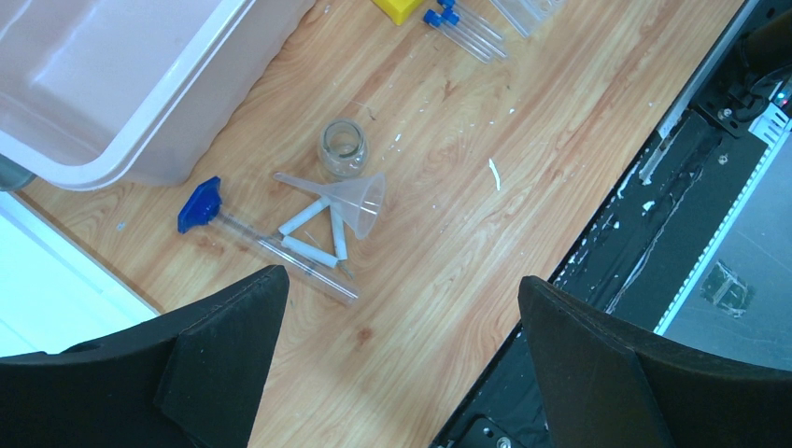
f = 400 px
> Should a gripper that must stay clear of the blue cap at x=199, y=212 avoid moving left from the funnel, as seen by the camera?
yes
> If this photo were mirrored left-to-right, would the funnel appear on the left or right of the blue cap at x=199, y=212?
left
